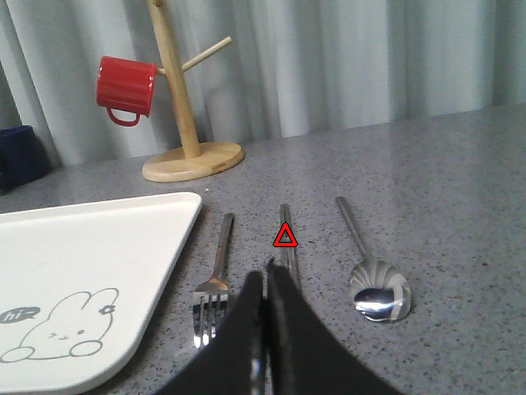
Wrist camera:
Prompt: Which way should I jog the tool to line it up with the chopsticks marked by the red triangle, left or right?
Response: Right

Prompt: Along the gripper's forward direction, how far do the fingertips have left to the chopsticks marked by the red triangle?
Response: ~222 millimeters

